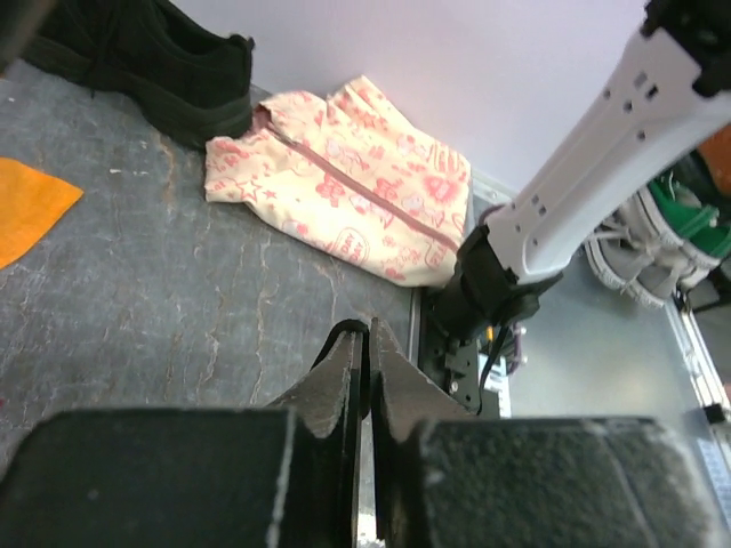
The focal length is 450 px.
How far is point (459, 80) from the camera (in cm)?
60.9
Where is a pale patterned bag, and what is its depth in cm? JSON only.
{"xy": [338, 171], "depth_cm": 50.5}
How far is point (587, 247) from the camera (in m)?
0.711
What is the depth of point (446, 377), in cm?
45.7
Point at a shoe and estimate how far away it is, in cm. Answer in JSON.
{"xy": [138, 48], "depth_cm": 40.9}
